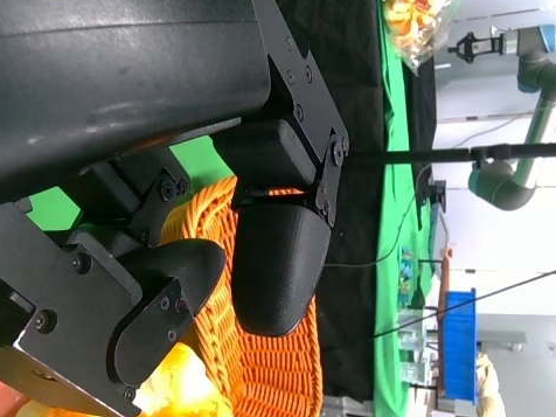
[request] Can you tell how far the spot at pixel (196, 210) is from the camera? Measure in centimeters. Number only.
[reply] 31.0
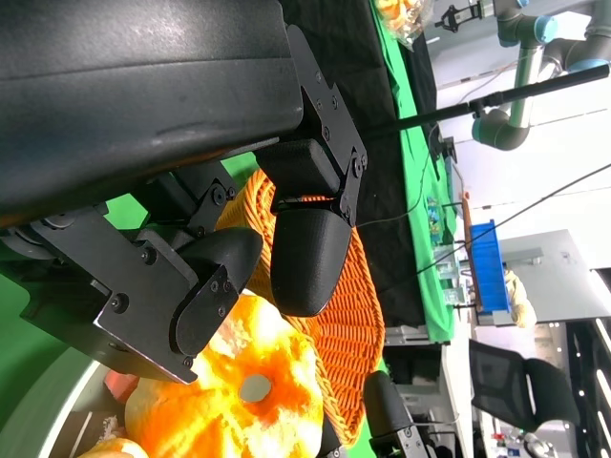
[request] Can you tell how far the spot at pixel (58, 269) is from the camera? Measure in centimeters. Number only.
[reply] 7.6
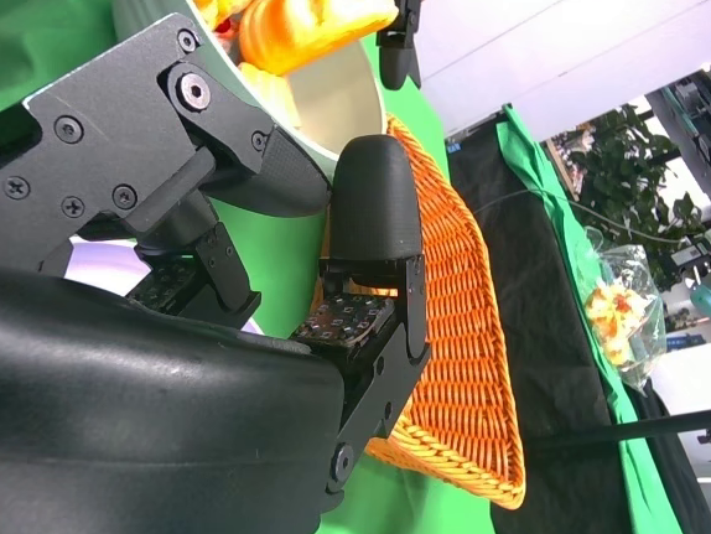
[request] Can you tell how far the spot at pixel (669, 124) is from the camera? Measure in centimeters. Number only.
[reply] 483.2
